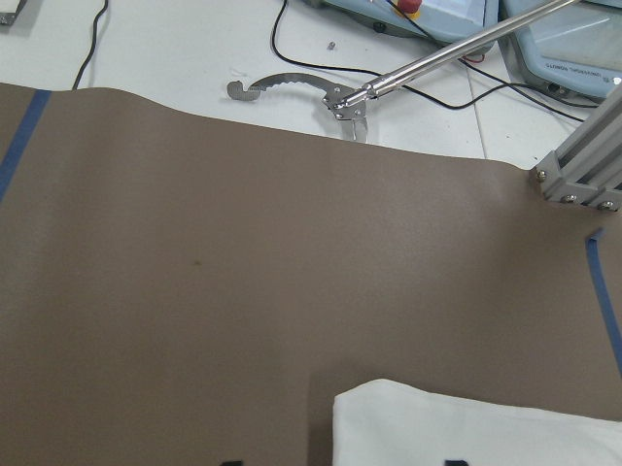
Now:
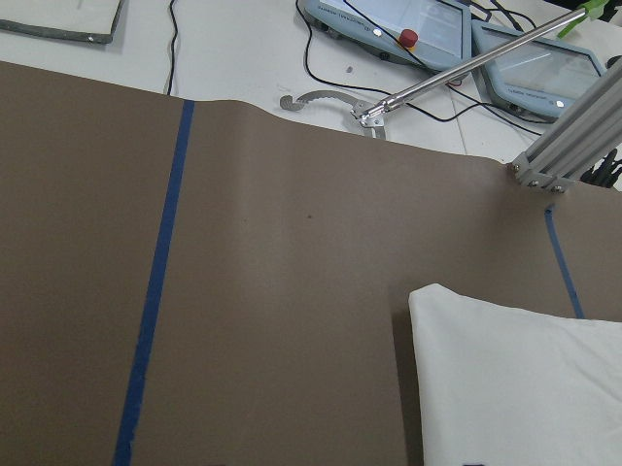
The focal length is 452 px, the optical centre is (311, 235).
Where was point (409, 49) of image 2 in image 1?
[410, 15]
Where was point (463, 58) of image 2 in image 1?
[484, 26]
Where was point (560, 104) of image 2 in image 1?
[618, 81]
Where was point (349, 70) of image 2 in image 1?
[331, 46]
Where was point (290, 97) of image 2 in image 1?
[239, 83]
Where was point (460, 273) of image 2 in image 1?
[437, 350]
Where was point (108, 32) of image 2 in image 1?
[13, 10]
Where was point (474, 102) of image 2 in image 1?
[500, 82]
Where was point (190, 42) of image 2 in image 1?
[122, 19]
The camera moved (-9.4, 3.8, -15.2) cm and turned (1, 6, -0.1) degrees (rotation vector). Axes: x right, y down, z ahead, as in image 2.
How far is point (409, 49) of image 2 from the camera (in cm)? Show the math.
Match in image 1: (410, 15)
Lens distortion: small
With the camera's turn undone = (410, 15) rotated by (-1, -6, 0.1) degrees = (361, 28)
Disparity in x = 361 - 409 = -48 px
Pixels from centre = 361 - 311 = 50 px
Depth = (focal length × move right - pixels from centre × move ahead) / disparity = (452 × (-9.4) - 50 × (-15.2)) / (-48) = (-4248.8 - (-760)) / (-48) = -3488.8 / (-48) = 72.7 cm
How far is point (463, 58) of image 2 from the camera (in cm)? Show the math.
Match in image 1: (484, 26)
Lens distortion: small
With the camera's turn undone = (484, 26) rotated by (-1, -6, 0.1) degrees = (431, 42)
Disparity in x = 431 - 463 = -32 px
Pixels from centre = 431 - 311 = 120 px
Depth = (focal length × move right - pixels from centre × move ahead) / disparity = (452 × (-9.4) - 120 × (-15.2)) / (-32) = (-4248.8 - (-1824)) / (-32) = -2424.8 / (-32) = 75.8 cm
